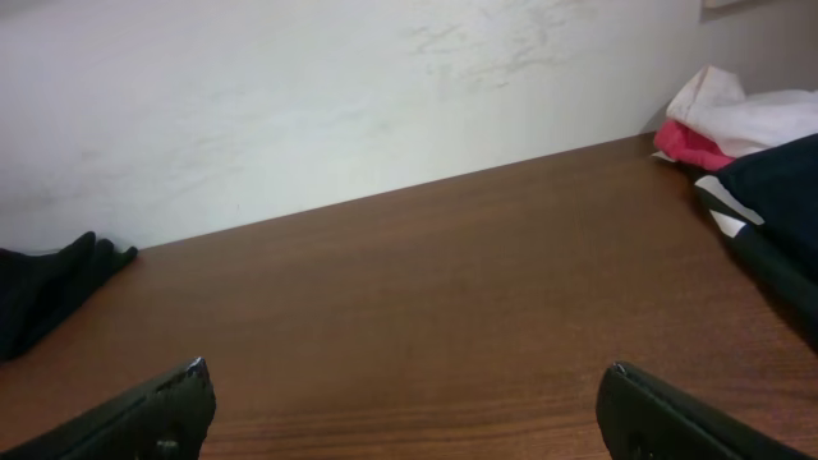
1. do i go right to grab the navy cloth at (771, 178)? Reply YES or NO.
YES
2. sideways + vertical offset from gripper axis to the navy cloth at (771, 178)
right 30.2 cm; down 3.2 cm
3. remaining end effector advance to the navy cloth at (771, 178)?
25.8 cm
